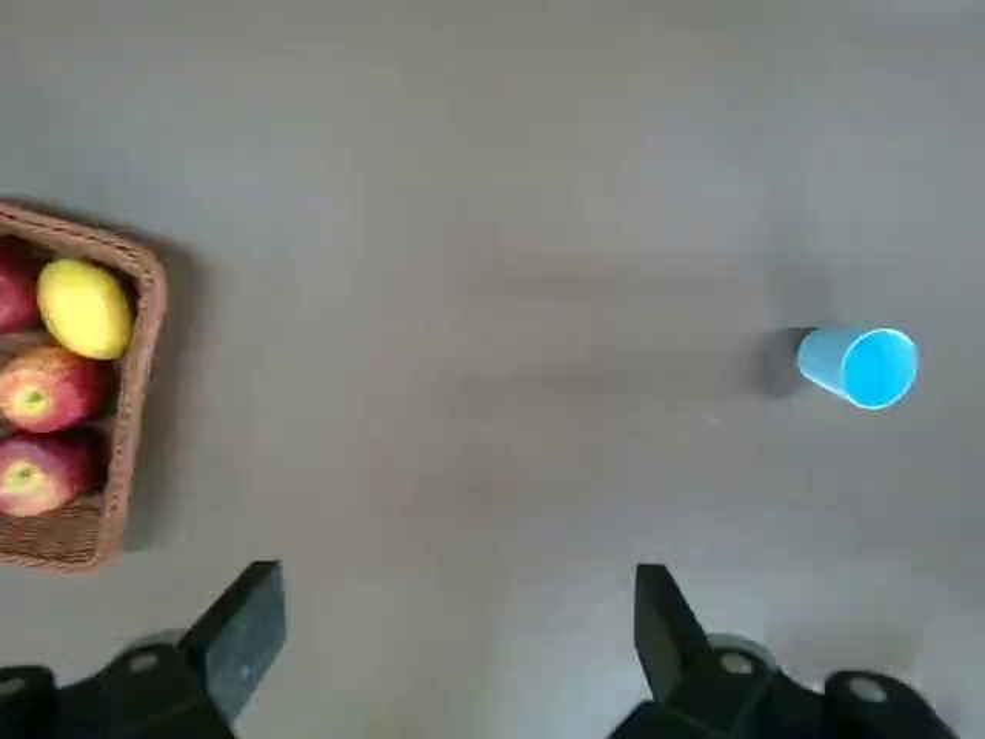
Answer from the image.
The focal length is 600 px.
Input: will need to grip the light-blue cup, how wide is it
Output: Approximately 73 mm
